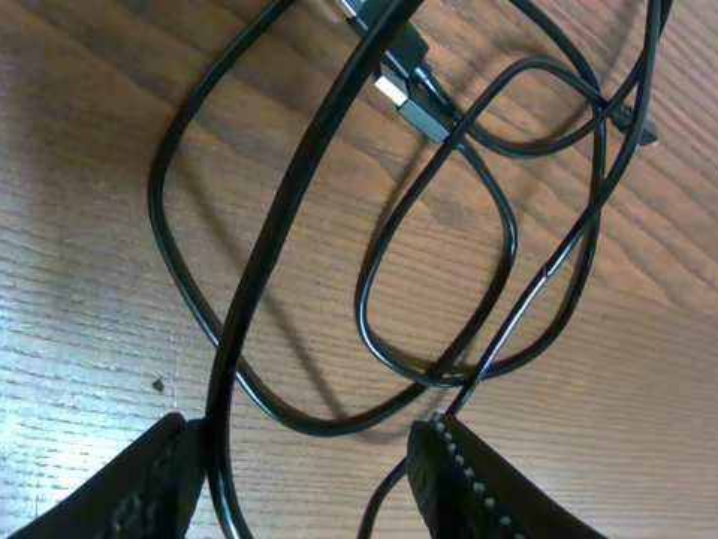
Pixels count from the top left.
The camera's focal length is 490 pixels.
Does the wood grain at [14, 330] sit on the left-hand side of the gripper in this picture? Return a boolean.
True
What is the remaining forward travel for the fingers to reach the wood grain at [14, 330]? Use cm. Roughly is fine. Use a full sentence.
For the fingertips to be even with the wood grain at [14, 330], the arm must advance 5 centimetres.
